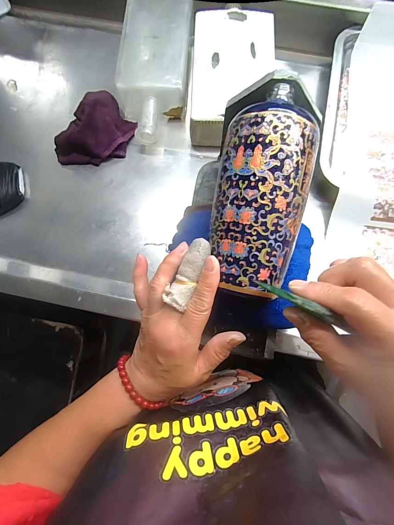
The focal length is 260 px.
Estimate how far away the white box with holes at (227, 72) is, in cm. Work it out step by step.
Edge pixels: (229, 8), (217, 147)
True size: about 18.9 cm
Size in pixels = sqrt((229 - 217)^2 + (147 - 8)^2) = 140 px
Depth = focal length * true size / size in pixels = 260 * 18.9 / 140 = 35.1 cm
